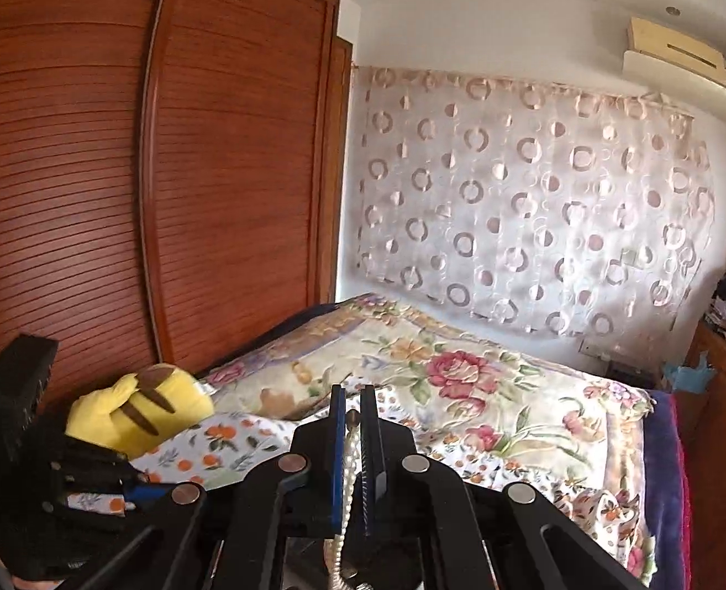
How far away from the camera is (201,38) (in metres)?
0.671

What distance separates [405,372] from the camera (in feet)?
3.641

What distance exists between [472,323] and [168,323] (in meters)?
1.760

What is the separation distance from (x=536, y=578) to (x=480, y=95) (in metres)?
2.151

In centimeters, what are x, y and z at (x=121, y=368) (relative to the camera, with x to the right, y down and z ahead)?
(-68.9, 20.2, 77.6)

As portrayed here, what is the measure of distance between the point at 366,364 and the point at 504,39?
2.016 metres

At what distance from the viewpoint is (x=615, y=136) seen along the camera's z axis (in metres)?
1.322

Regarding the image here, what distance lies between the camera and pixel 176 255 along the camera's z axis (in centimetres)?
84.5

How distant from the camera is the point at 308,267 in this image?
1393 millimetres

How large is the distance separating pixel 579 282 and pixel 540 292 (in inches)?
9.84

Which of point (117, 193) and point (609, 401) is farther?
point (609, 401)

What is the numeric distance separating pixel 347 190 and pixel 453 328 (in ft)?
4.404

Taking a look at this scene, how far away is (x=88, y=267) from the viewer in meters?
0.645

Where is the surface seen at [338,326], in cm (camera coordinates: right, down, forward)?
(-9.3, 12.0, 128.2)

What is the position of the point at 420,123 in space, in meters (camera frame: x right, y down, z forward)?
(0.364, -1.072, 1.914)

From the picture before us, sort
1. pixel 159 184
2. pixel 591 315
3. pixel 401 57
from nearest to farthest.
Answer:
pixel 159 184 → pixel 591 315 → pixel 401 57

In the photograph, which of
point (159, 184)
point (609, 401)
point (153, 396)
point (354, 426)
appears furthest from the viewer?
point (609, 401)

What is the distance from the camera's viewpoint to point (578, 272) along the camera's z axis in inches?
65.37

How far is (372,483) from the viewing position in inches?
2.82

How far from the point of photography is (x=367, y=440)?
88 mm

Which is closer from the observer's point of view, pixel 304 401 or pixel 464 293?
pixel 304 401

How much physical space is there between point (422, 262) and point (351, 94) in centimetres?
127.8

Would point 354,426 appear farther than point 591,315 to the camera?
No
